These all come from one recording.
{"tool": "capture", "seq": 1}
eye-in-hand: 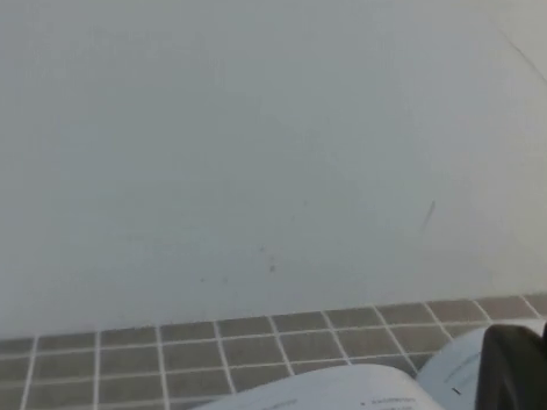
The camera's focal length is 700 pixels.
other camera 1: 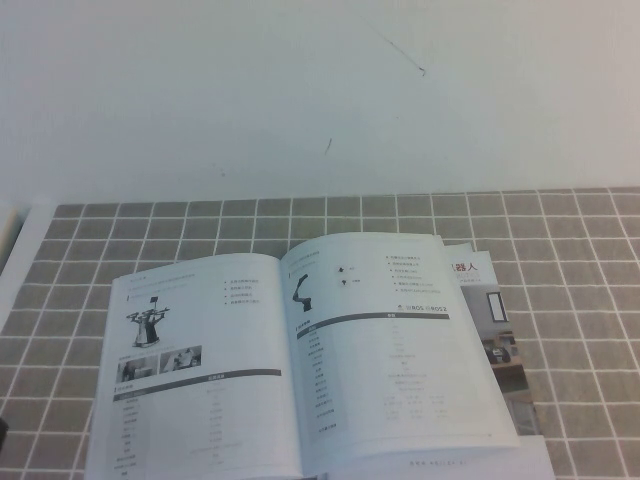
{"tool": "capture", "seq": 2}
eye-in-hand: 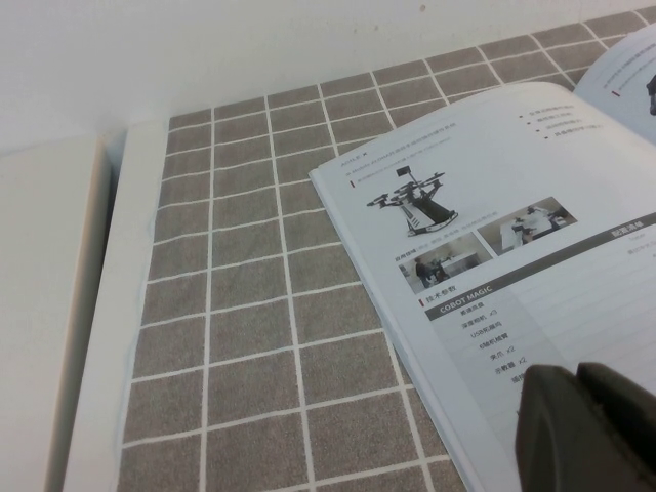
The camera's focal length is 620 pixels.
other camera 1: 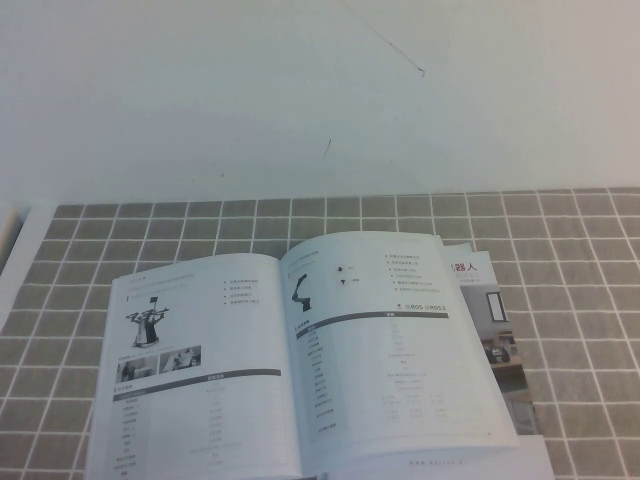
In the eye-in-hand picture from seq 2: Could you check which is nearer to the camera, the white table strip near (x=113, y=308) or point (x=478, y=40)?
The white table strip near (x=113, y=308)
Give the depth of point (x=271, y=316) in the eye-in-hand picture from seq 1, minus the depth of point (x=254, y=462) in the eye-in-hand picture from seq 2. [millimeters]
346 mm
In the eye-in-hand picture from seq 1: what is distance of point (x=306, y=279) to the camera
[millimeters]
About 627 mm
